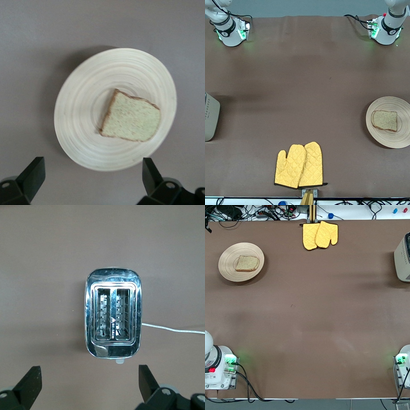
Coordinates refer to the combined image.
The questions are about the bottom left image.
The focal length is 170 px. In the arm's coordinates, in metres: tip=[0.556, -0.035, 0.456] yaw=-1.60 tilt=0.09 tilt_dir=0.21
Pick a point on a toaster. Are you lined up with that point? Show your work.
Toaster: at (113, 314)
Spot straight below the gripper: (98, 326)
Gap right in the image ≈ 0.040 m
Gap up in the image ≈ 0.034 m
Image right, in the arm's axes = (cos(yaw), sin(yaw)) = (cos(-1.60), sin(-1.60)) = (-0.029, -1.000)
Image up, in the arm's axes = (-sin(yaw), cos(yaw)) = (1.000, -0.029)
Move = gap right × image right + gap up × image up = 0.040 × (-0.029, -1.000) + 0.034 × (1.000, -0.029) = (0.033, -0.041) m
Goal = tip + move = (0.556, -0.035) + (0.033, -0.041) = (0.589, -0.076) m
Distance to move = √(0.033² + (-0.041)²) = 0.053 m
Lined up (within 0.02 m)? 0.053 ≥ 0.02, so no
